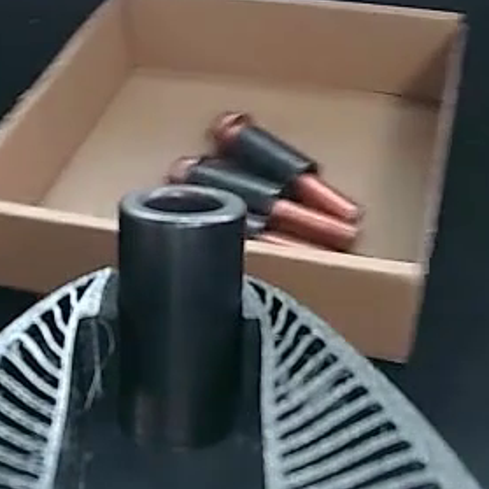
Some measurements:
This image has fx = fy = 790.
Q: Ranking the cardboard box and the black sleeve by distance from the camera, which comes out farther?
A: the cardboard box
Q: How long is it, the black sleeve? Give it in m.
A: about 0.039 metres
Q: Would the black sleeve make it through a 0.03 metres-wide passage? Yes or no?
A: yes
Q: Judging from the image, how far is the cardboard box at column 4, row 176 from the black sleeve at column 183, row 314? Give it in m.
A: about 0.214 metres
